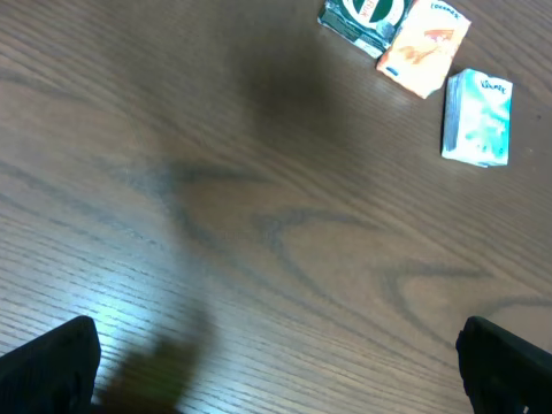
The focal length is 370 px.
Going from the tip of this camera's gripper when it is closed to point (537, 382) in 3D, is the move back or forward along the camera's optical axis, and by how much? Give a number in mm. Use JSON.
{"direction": "back", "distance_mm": 29}

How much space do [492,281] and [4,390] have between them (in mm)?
366

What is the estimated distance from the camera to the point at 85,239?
0.252m

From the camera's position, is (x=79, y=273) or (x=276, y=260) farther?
(x=276, y=260)

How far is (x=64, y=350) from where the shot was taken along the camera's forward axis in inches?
3.29

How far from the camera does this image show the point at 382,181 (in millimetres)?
313

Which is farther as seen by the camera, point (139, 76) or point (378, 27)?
point (378, 27)

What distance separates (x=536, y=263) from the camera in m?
0.351

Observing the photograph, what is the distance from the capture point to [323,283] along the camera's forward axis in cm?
29.4

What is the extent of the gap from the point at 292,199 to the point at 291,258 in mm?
45

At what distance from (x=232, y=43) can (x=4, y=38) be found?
0.508 ft

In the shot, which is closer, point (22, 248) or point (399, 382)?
point (22, 248)

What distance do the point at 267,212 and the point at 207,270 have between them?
62 millimetres

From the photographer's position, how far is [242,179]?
28.3 centimetres

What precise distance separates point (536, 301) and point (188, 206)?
330 mm

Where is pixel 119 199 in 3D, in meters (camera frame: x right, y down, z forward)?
(-0.109, -0.005, 0.259)

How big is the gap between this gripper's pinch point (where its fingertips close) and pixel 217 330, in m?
0.189

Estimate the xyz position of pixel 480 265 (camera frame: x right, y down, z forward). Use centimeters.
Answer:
(18.3, 5.2, 33.4)

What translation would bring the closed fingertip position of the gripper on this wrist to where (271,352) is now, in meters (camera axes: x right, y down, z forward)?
(-0.002, 0.075, 0.185)

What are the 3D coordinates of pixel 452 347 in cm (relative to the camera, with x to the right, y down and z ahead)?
(15.3, 12.2, 32.1)

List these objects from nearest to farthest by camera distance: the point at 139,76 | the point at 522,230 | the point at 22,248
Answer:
the point at 22,248 → the point at 139,76 → the point at 522,230

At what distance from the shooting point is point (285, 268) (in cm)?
28.7

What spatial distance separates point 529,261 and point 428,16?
9.46 inches

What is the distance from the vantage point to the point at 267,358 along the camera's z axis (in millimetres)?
279

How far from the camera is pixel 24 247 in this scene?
0.242m

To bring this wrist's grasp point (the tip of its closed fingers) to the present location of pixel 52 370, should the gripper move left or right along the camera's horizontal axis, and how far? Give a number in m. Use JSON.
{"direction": "left", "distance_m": 0.047}

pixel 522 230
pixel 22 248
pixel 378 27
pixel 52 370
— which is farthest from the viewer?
pixel 522 230
